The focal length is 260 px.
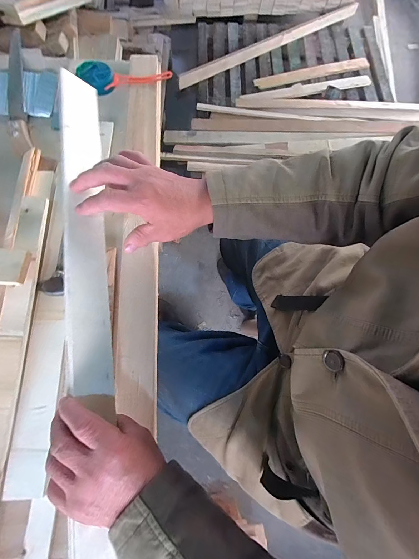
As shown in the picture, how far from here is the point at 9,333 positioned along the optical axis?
37.0cm

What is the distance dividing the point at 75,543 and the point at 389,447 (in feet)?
1.081

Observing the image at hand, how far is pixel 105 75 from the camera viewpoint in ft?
1.782

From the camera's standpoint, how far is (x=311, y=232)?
1.120 feet

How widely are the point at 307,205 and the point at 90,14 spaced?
4.408 feet

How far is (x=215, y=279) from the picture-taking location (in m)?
1.089

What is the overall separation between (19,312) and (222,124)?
108.9cm

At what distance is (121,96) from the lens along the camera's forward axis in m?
0.545

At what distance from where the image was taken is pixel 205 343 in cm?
52.1

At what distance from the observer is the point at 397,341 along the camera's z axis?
231 mm

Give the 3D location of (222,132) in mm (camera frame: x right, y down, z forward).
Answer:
(57, -624, 1102)

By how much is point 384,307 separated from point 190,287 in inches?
33.85

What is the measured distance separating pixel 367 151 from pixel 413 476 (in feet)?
1.022

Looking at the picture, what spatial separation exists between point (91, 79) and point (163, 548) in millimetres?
761

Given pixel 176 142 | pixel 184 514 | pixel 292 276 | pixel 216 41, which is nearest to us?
pixel 184 514

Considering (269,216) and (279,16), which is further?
(279,16)

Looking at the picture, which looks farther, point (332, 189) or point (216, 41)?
point (216, 41)

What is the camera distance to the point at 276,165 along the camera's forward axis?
0.322 m

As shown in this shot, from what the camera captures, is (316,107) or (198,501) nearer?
(198,501)

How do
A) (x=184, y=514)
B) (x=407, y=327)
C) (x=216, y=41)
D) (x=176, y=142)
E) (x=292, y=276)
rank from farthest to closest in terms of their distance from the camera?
(x=216, y=41) → (x=176, y=142) → (x=292, y=276) → (x=184, y=514) → (x=407, y=327)

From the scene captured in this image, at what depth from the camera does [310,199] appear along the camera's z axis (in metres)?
0.314

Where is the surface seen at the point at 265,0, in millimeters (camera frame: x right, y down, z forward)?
(288, -1428, 1323)

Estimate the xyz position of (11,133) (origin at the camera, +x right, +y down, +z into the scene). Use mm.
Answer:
(-393, -291, 514)
